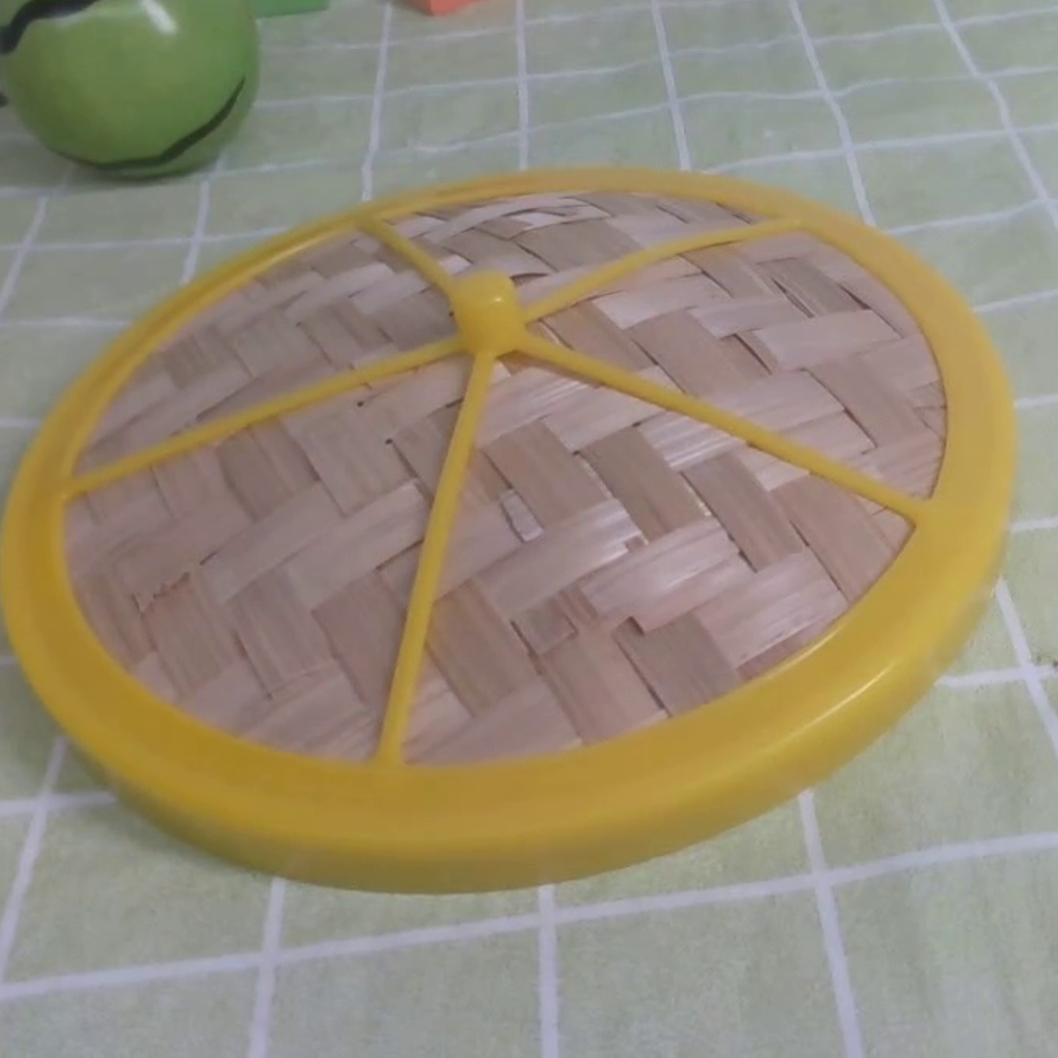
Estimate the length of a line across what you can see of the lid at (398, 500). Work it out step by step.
Physical size ≈ 20.7 cm
Edges: (60, 541), (1010, 428)
Apparent size = √((1010 - 60)² + (541 - 428)²) = 957 px
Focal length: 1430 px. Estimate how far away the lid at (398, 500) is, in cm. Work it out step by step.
Depth = focal length × physical size / apparent size = 1430 × 20.7 / 957 = 30.9 cm
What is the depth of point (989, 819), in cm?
26.4
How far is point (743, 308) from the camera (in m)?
0.345
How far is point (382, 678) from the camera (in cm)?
27.0
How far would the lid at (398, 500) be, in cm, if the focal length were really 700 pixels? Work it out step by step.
Depth = focal length × physical size / apparent size = 700 × 20.7 / 957 = 15.1 cm
